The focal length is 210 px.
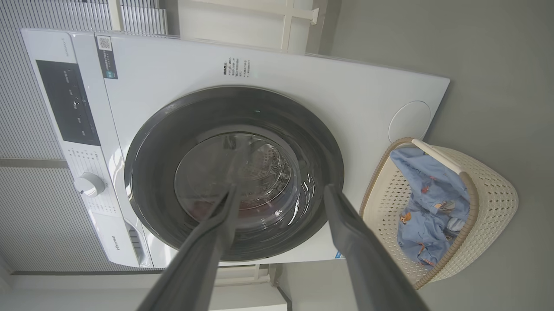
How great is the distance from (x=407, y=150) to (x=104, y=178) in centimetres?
65.7

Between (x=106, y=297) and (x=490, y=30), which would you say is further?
(x=106, y=297)

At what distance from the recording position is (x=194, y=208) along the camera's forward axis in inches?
21.43

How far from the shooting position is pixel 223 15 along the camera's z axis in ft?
3.70

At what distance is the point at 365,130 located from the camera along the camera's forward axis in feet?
1.58

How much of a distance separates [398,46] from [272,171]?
1.812 feet

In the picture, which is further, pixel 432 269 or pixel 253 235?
pixel 253 235

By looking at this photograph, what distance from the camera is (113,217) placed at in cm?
52.1

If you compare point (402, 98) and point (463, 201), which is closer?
point (463, 201)

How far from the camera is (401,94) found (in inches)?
17.80

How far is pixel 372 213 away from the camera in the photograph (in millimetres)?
577

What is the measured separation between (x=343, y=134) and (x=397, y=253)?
326 millimetres

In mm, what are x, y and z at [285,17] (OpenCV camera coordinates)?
(56, -828, 1128)

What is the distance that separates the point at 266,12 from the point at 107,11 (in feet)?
2.77

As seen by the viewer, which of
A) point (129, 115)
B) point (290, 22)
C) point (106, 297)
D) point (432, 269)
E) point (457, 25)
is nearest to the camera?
point (432, 269)

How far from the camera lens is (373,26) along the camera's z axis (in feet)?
2.49

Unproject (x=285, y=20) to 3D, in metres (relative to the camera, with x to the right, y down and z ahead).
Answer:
(0.054, -0.820, 1.134)

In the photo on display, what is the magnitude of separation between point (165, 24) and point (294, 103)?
127.1cm

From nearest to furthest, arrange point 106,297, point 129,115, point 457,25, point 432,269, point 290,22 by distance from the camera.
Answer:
point 432,269, point 129,115, point 457,25, point 290,22, point 106,297

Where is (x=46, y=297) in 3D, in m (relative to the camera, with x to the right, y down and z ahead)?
(-2.036, 1.124, 1.773)

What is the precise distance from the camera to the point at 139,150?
0.39m

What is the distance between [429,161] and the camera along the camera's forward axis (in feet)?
1.30

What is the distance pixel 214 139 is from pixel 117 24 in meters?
1.15
